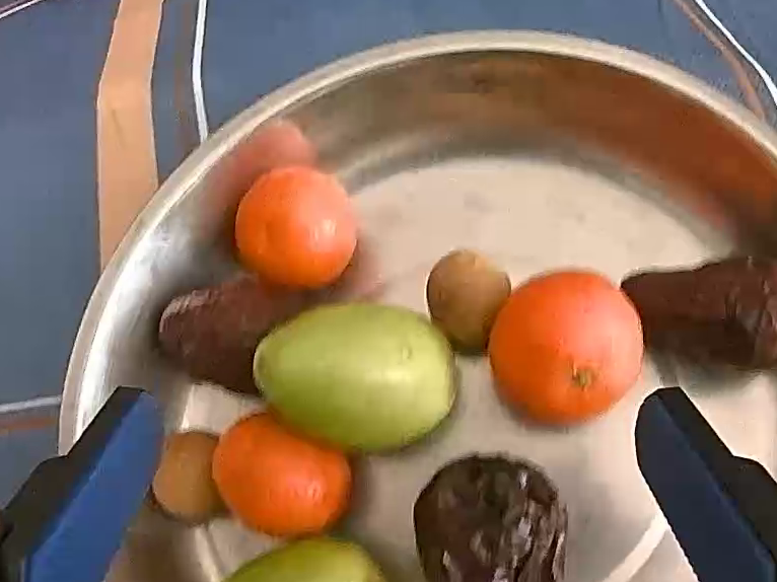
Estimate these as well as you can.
1. If the robot exchanged the positions of the dark date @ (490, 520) and the large green fruit @ (355, 374), would the large green fruit @ (355, 374) appear on the left or right of the dark date?
Right
2. To group a napkin with the round steel plate @ (536, 150), which side of the photo, right or left, should it be placed on?
Right
3. Which sideways nudge to the dark date is the risky one with the large green fruit @ (355, 374) nearby, left or right from the camera's view?
Left
